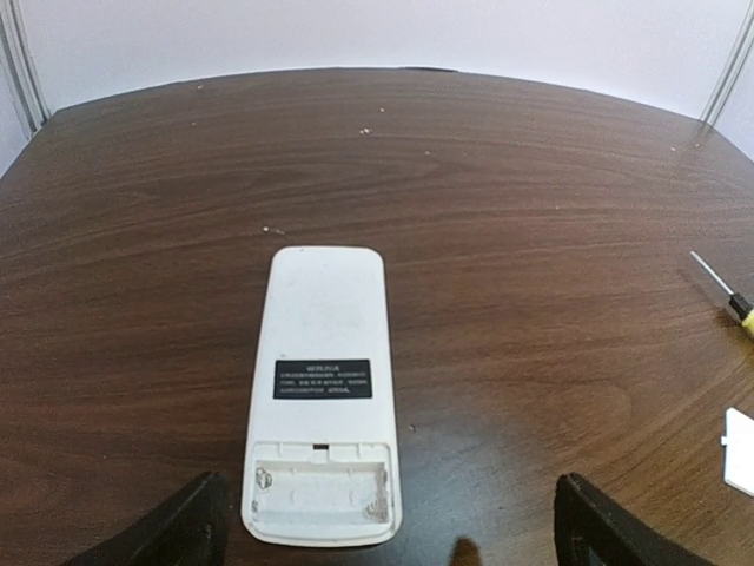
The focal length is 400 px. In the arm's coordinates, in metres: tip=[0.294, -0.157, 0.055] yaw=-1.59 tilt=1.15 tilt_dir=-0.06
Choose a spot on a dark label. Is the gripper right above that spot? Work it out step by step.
Dark label: pixel (323, 377)
Going straight down, the gripper lands at: (380, 519)
Gap right in the picture ≈ -0.023 m
Gap up in the picture ≈ 0.051 m
Picture right, in the arm's axes = (cos(yaw), sin(yaw)) = (cos(-1.59), sin(-1.59)) = (-0.019, -1.000)
Picture up, in the arm's axes = (-sin(yaw), cos(yaw)) = (1.000, -0.019)
Move = gap right × picture right + gap up × picture up = -0.023 × (-0.019, -1.000) + 0.051 × (1.000, -0.019) = (0.051, 0.022) m
New position = tip + move = (0.294, -0.157) + (0.051, 0.022) = (0.345, -0.135) m
Length of the move = √(0.051² + 0.022²) = 0.056 m
Lined up (within 0.02 m)? 0.056 ≥ 0.02, so no
